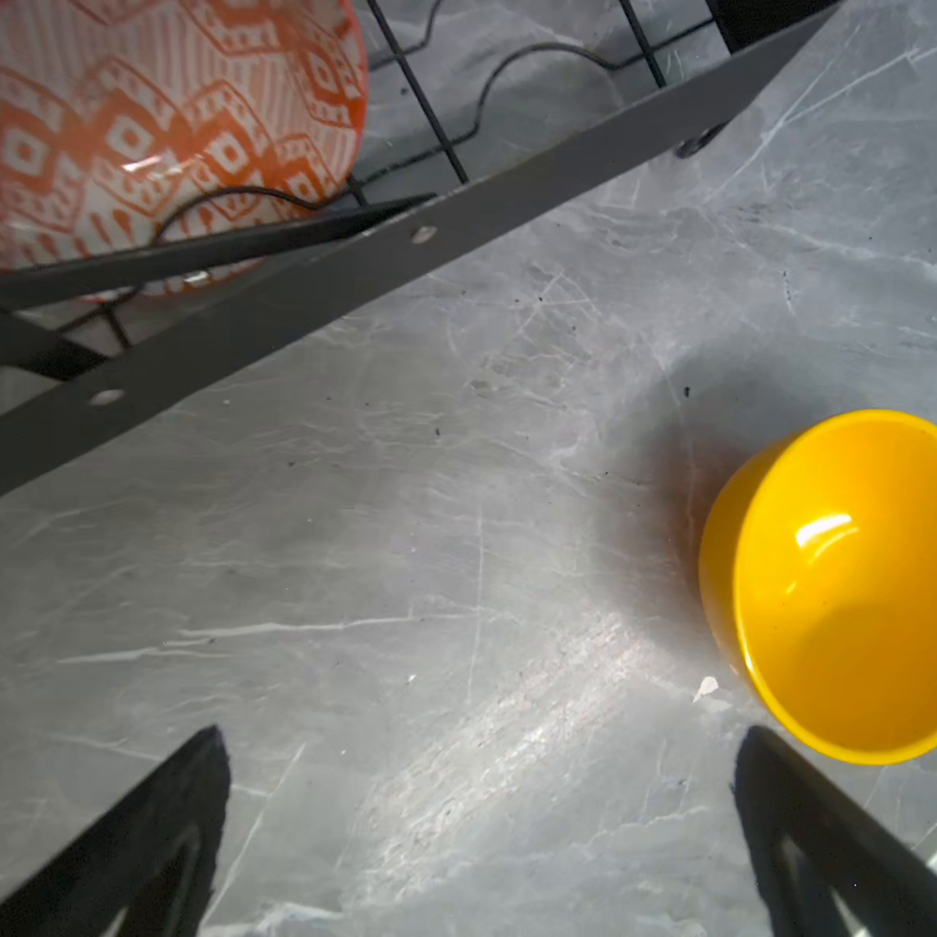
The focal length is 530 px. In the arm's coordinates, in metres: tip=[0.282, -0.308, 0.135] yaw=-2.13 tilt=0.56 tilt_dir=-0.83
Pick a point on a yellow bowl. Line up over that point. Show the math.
Yellow bowl: at (856, 568)
Where the gripper would land: (433, 618)
Gap right in the picture ≈ 0.176 m
Gap up in the picture ≈ 0.015 m
Picture right, in the arm's axes = (cos(yaw), sin(yaw)) = (cos(-2.13), sin(-2.13)) = (-0.531, -0.848)
Picture up, in the arm's axes = (-sin(yaw), cos(yaw)) = (0.848, -0.531)
Move = gap right × picture right + gap up × picture up = 0.176 × (-0.531, -0.848) + 0.015 × (0.848, -0.531) = (-0.081, -0.157) m
New position = tip + move = (0.282, -0.308) + (-0.081, -0.157) = (0.201, -0.465) m
Length of the move = √((-0.081)² + (-0.157)²) = 0.177 m
Already lined up (within 0.02 m)? 0.177 ≥ 0.02, so no
